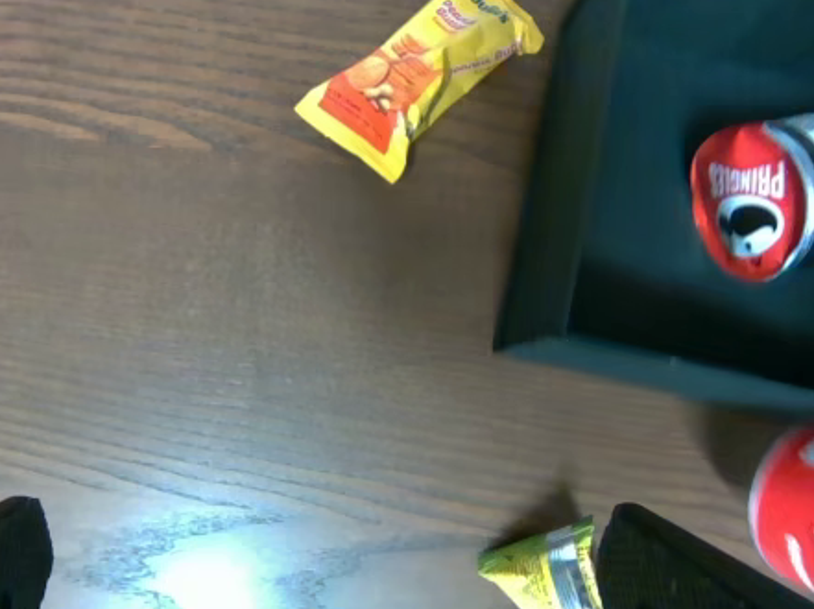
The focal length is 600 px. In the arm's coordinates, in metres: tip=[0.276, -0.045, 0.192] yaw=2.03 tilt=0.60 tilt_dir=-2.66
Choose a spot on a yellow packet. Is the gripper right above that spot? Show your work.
Yellow packet: at (379, 104)
Spot straight below the gripper: (323, 449)
Error right in the image ≈ 0.025 m
Error up in the image ≈ 0.165 m
Image right, in the arm's axes = (cos(yaw), sin(yaw)) = (cos(2.03), sin(2.03)) = (-0.443, 0.896)
Image up, in the arm's axes = (-sin(yaw), cos(yaw)) = (-0.896, -0.443)
Move = error right * image right + error up * image up = 0.025 * (-0.443, 0.896) + 0.165 * (-0.896, -0.443) = (-0.159, -0.051) m
Goal = tip + move = (0.276, -0.045) + (-0.159, -0.051) = (0.117, -0.096) m
Length of the move = sqrt((-0.159)^2 + (-0.051)^2) = 0.167 m
Lined up (within 0.02 m)? 0.167 >= 0.02, so no
